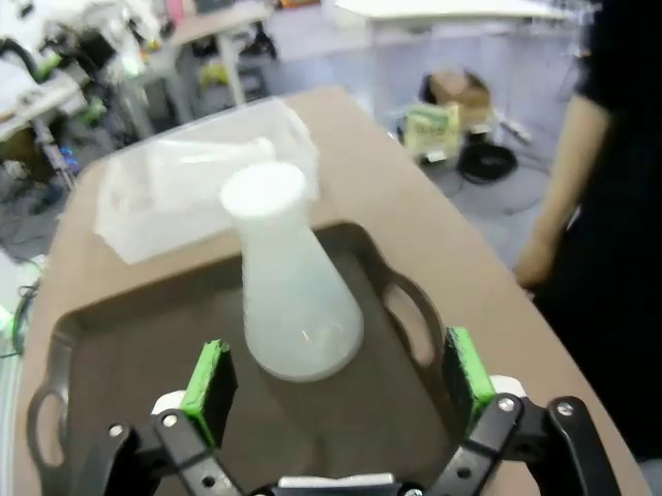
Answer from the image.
How much further from the camera does the spot at pixel column 537, row 336 appear to be than the flask at column 295, row 280? Answer: 0.064 m
Which is closest to the camera between the spot at pixel column 338, row 83 and the spot at pixel column 138, row 185? Answer: the spot at pixel column 138, row 185
Depth reading at the spot at pixel column 563, row 425? Answer: 0.074 m
What is the distance between the camera and the spot at pixel column 519, row 419? Answer: 0.082 m
Between the flask at column 295, row 280 and the spot at pixel column 138, row 185, how far is it? Answer: 0.449 m
